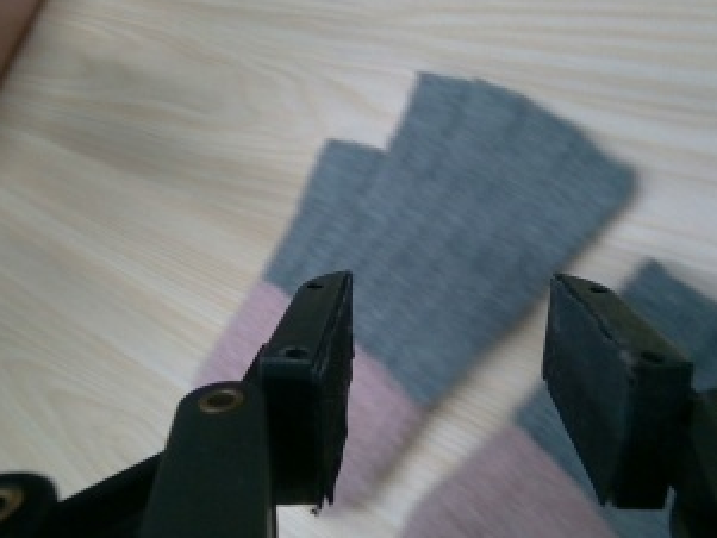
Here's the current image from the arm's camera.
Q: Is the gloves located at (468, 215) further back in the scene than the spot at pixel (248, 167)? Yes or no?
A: No.
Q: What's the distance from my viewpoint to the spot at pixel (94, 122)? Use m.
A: It's 0.312m away.
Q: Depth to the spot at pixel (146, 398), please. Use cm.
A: I'd estimate 23.5cm.
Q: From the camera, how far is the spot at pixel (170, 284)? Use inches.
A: The spot at pixel (170, 284) sits about 9.7in away.
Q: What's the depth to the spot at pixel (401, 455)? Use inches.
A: Its depth is about 6.9in.
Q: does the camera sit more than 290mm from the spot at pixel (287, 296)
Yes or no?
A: No.
